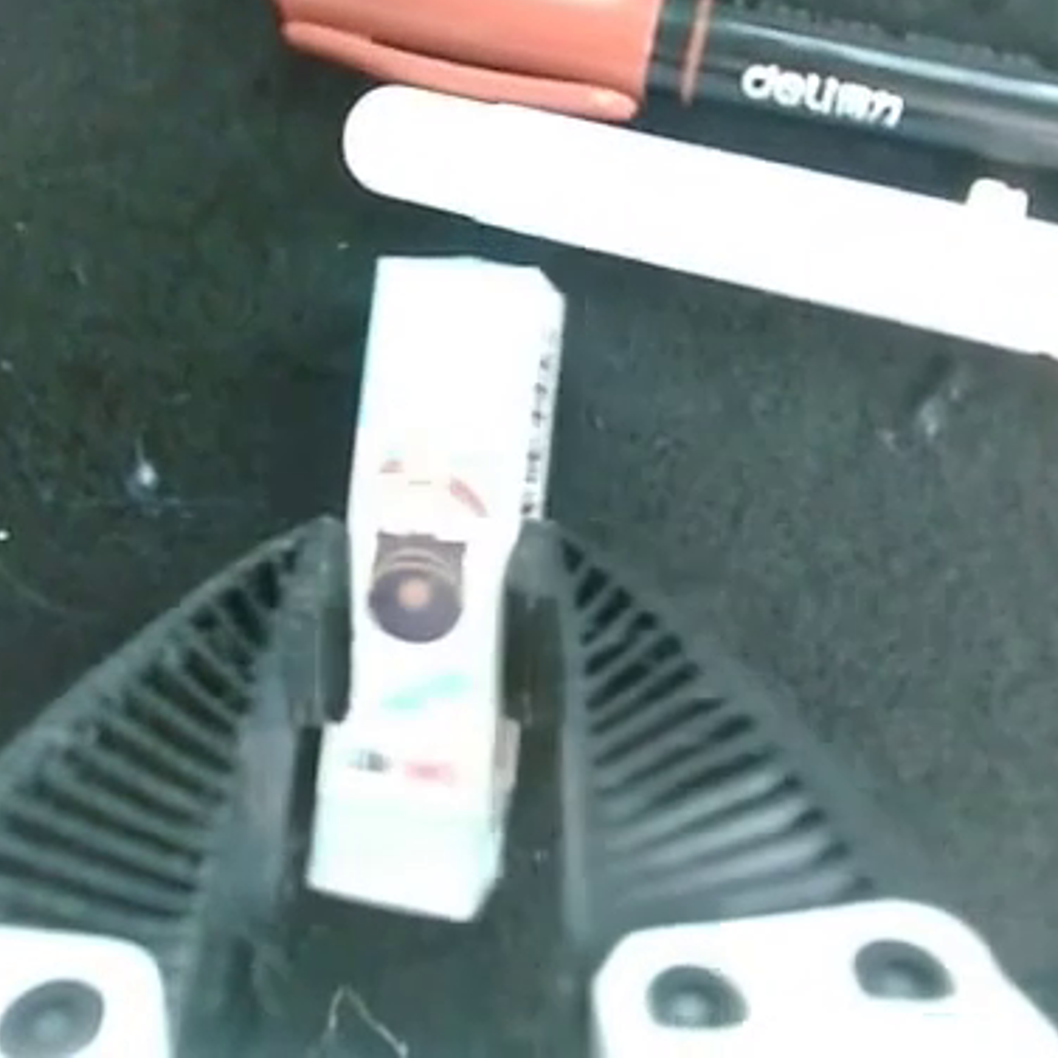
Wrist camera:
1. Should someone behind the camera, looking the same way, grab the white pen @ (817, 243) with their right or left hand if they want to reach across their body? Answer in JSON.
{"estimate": "left"}
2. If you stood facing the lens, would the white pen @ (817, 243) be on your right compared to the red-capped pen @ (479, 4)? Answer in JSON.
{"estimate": "no"}
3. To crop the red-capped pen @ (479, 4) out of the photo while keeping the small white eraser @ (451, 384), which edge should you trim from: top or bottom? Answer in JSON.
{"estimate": "top"}
